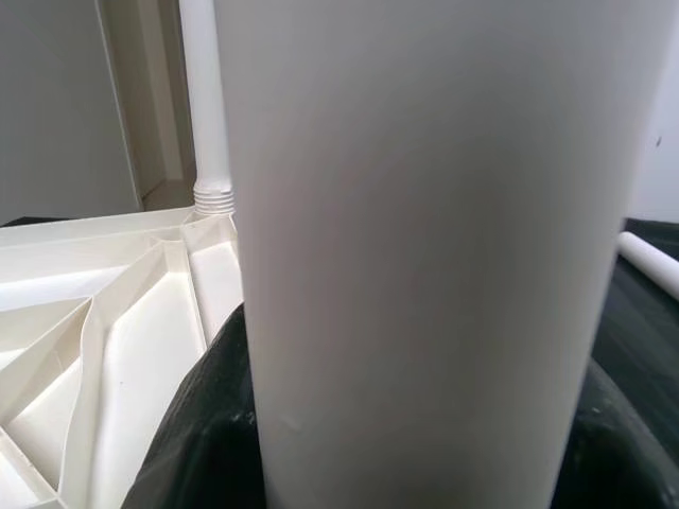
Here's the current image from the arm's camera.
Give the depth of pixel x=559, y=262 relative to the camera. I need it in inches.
2.0 inches, roughly.
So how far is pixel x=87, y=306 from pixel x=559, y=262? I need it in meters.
About 0.361 meters apart.
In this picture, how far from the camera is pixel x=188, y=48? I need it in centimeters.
About 43.5 centimeters.
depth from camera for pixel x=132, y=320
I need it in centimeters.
Its depth is about 32.6 centimeters.
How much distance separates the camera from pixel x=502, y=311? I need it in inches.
2.1 inches, roughly.
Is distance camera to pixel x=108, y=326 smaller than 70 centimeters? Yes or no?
Yes
